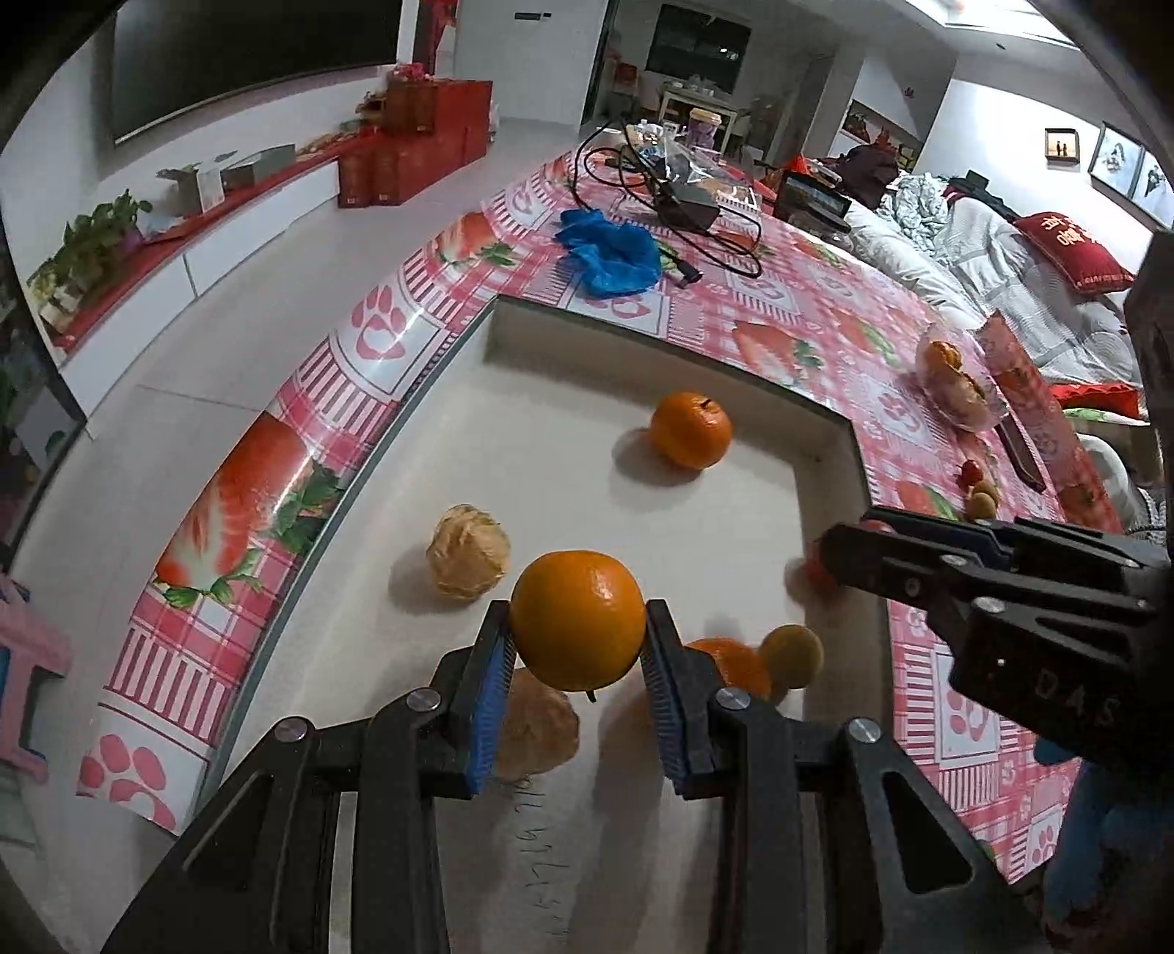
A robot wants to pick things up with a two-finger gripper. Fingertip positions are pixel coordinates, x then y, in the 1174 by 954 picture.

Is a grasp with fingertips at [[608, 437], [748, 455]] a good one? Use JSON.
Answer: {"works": true}

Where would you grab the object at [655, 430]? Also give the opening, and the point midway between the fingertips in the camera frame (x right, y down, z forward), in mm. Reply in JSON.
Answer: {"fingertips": [[631, 408], [737, 486]], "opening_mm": 63, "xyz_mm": [51, -26, 207]}

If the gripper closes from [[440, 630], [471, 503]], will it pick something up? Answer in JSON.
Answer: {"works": true}

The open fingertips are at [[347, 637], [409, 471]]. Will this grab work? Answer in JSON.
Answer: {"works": false, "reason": "misses"}

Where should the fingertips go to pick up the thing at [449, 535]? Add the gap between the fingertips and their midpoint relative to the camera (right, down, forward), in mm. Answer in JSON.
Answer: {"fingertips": [[401, 567], [539, 561]], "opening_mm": 50, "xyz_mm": [-37, 23, 156]}

